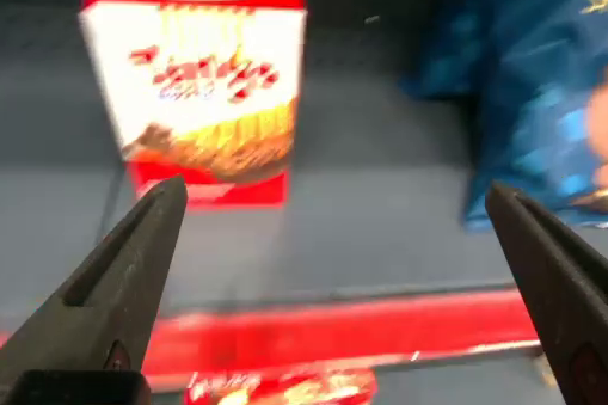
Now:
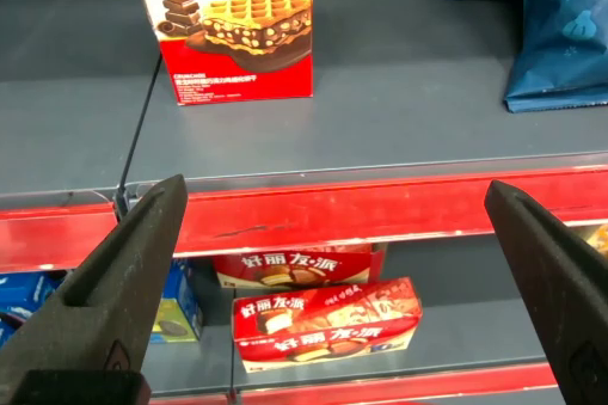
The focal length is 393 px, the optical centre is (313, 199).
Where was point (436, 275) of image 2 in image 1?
hidden
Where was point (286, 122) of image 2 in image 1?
[258, 236]
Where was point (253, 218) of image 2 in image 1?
[224, 347]
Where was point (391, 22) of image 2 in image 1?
[358, 120]
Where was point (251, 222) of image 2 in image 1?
[221, 351]
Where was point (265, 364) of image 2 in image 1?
out of view
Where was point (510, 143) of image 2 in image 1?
[469, 268]
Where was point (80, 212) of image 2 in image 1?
hidden
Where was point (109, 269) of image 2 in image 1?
on the gripper
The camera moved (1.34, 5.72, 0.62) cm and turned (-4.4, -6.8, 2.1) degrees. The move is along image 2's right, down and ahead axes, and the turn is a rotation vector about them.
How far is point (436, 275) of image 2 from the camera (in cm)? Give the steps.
Match in image 1: hidden, so can't triangulate
Depth ≈ 64.5 cm
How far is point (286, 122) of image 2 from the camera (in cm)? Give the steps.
Match in image 1: (258, 236)
Lens distortion: small
Without the rotation = (258, 236) rotated by (4.4, 6.8, -2.1) degrees = (306, 207)
Parallax in y = 207 - 122 = 85 px
Pixels from centre = 207 - 199 = 8 px
Depth = (focal length * move down - pixels from centre * move ahead) / parallax = (393 * 5.72 - 8 * 0.62) / 85 = (2247.96 - 4.96) / 85 = 2243 / 85 = 26.4 cm
